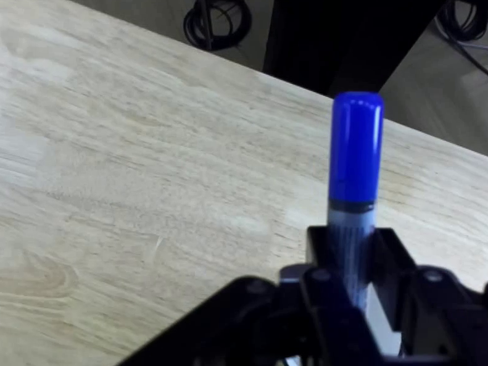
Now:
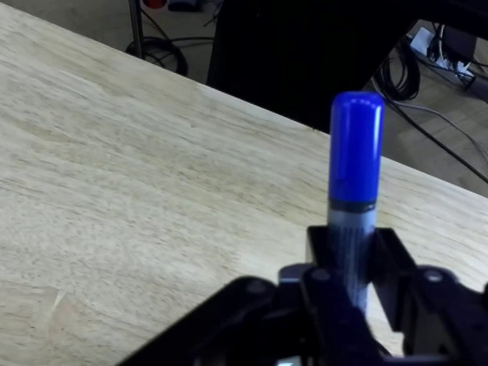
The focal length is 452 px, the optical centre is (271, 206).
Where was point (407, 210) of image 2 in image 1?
[427, 174]
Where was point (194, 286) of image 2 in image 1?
[252, 235]
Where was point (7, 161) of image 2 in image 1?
[117, 142]
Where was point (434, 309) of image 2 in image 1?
on the gripper
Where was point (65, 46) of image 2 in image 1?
[152, 47]
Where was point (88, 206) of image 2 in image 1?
[175, 175]
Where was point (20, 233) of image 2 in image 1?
[130, 195]
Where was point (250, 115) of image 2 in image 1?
[297, 96]
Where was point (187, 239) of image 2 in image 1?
[248, 199]
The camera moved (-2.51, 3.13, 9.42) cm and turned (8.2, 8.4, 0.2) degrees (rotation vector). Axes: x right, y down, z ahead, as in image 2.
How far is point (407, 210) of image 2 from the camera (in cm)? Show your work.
Same point in image 1: (427, 174)
Lens distortion: small
Without the rotation = (427, 174) rotated by (-8.2, -8.4, -0.2) degrees = (356, 238)
Disparity in x = 356 - 407 = -51 px
Pixels from centre = 356 - 271 = 85 px
Depth = (focal length · move right - pixels from centre · move ahead) / disparity = (452 · (-2.51) - 85 · 9.42) / (-51) = (-1134.52 - 800.7) / (-51) = -1935.22 / (-51) = 37.9 cm
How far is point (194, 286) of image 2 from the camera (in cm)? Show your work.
Same point in image 1: (252, 235)
Lens distortion: small
Without the rotation = (252, 235) rotated by (-8.2, -8.4, -0.2) degrees = (184, 302)
Disparity in y = 302 - 286 = 16 px
Pixels from centre = 302 - 206 = 96 px
Depth = (focal length · move down - pixels from centre · move ahead) / disparity = (452 · 3.13 - 96 · 9.42) / 16 = (1414.76 - 904.32) / 16 = 510.44 / 16 = 31.9 cm
